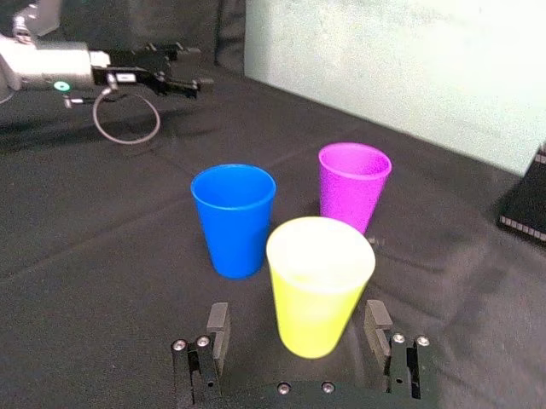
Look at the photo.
the spot at (153, 357) to the blue cup at (232, 217) straight line ... 109 mm.
nearest to cam (the spot at (109, 388)|the spot at (334, 100)) ... The spot at (109, 388).
